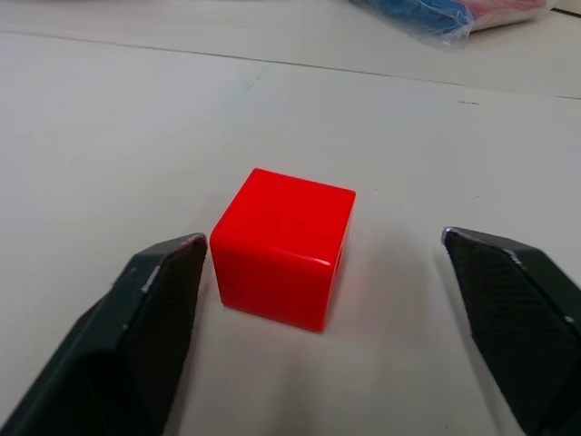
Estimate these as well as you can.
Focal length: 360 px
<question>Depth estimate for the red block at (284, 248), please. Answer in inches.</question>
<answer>about 3.3 in</answer>
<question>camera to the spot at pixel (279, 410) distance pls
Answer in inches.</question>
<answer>about 3.3 in</answer>
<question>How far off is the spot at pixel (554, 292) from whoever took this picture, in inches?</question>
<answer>about 2.5 in</answer>
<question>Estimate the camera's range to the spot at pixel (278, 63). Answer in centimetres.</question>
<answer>about 21.6 cm</answer>
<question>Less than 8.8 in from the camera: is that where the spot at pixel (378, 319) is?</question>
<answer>yes</answer>
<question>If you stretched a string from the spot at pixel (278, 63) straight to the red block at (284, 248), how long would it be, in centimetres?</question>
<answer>about 16.7 cm</answer>
